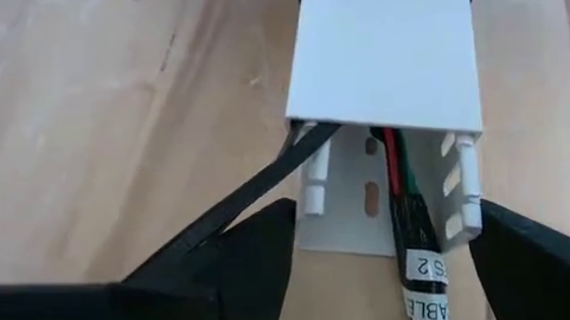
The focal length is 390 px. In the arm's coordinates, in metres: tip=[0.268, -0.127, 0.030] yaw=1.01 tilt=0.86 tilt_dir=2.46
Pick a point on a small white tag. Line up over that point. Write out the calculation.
Small white tag: at (424, 268)
Going straight down, the gripper lands at: (351, 259)
Error right in the picture ≈ 0.021 m
Error up in the picture ≈ -0.008 m
Picture right, in the arm's axes = (cos(yaw), sin(yaw)) = (cos(1.01), sin(1.01)) = (0.532, 0.847)
Picture up, in the arm's axes = (-sin(yaw), cos(yaw)) = (-0.847, 0.532)
Move = error right × picture right + error up × picture up = 0.021 × (0.532, 0.847) + (-0.008) × (-0.847, 0.532) = (0.018, 0.014) m
New position = tip + move = (0.268, -0.127) + (0.018, 0.014) = (0.286, -0.113) m
Length of the move = √(0.018² + 0.014²) = 0.023 m
Lined up before moving (within 0.02 m)? 0.023 ≥ 0.02, so no
